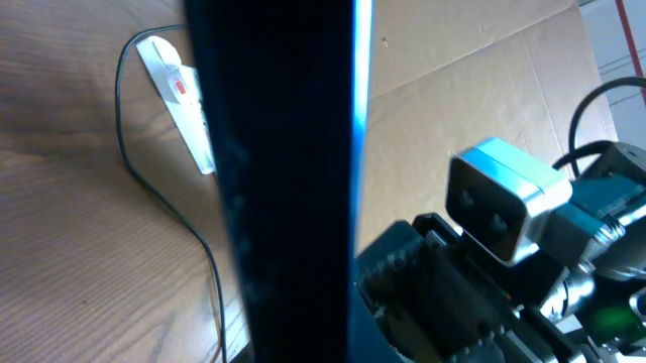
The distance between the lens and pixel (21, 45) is 29.1 centimeters.
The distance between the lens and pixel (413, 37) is 76.9 centimeters.
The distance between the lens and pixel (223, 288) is 43.0 centimeters.
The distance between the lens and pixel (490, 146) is 14.2 centimeters.
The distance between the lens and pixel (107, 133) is 34.5 centimeters.
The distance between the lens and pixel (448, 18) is 74.6 centimeters.
